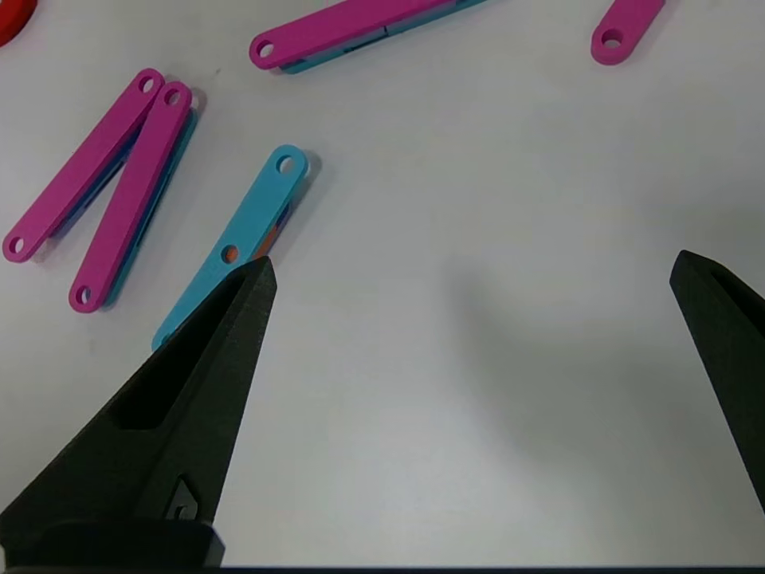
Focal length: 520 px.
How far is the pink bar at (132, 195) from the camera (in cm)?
26.7
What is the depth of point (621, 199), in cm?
21.8
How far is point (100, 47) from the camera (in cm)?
30.5
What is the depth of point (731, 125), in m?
0.213
